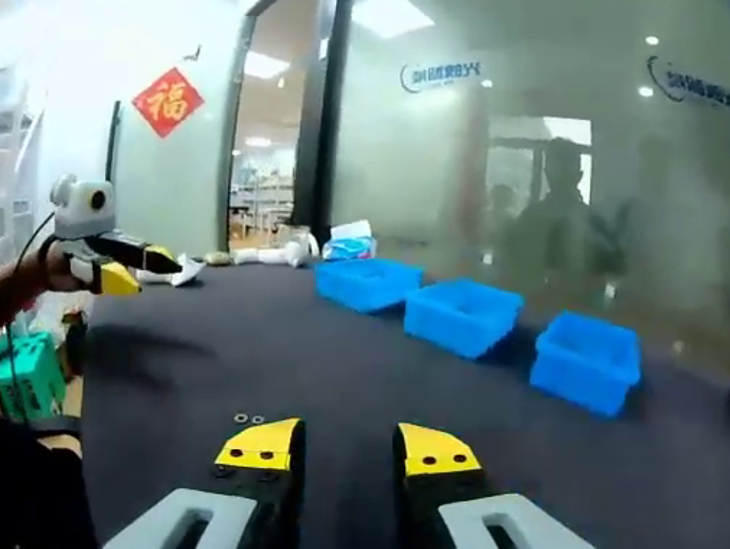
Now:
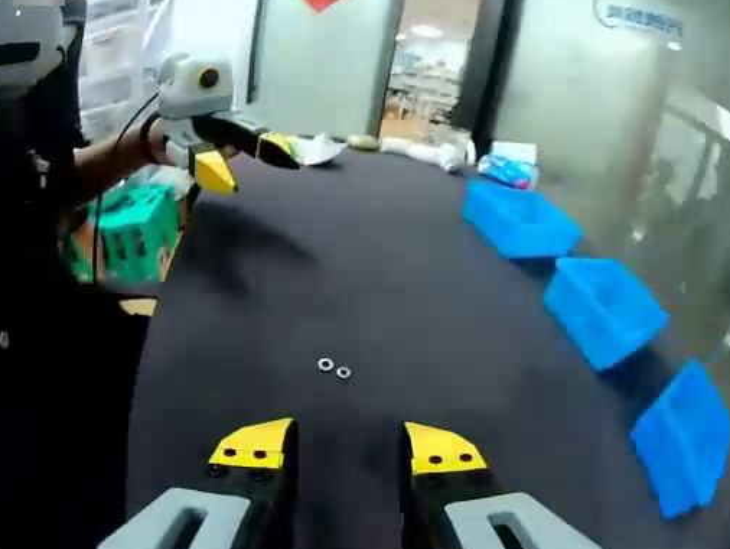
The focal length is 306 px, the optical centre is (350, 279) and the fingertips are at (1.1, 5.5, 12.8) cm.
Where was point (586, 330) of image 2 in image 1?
[453, 335]
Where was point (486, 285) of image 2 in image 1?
[356, 337]
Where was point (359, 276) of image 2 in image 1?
[250, 355]
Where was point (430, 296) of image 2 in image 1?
[310, 355]
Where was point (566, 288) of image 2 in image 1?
[421, 311]
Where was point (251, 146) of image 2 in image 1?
[137, 260]
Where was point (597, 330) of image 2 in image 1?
[464, 331]
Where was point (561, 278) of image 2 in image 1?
[414, 305]
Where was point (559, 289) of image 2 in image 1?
[414, 314]
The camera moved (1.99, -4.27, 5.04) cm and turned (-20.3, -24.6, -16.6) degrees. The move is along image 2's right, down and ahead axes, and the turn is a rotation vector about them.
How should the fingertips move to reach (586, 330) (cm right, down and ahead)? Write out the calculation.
Match in image 1: (453, 335)
Lens distortion: too large to triangulate
Estimated depth ≈ 22.8 cm
Right of the camera ≈ 22.8 cm
Down from the camera ≈ 4.9 cm
Offset = (right, down, depth) − fingertips = (22.8, 4.9, 22.8) − (1.1, 5.5, 12.8) = (21.7, -0.6, 10.0) cm
If I closed now, would that point be between the fingertips? no
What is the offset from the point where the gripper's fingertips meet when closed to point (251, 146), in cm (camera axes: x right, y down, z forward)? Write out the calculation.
Match in image 1: (137, 260)
Lens distortion: too large to triangulate
Estimated depth ≈ 27.7 cm
Right of the camera ≈ -10.0 cm
Down from the camera ≈ -13.4 cm
Offset = (right, down, depth) − fingertips = (-10.0, -13.4, 27.7) − (1.1, 5.5, 12.8) = (-11.1, -18.9, 14.9) cm
If I closed now, would that point be between the fingertips? no
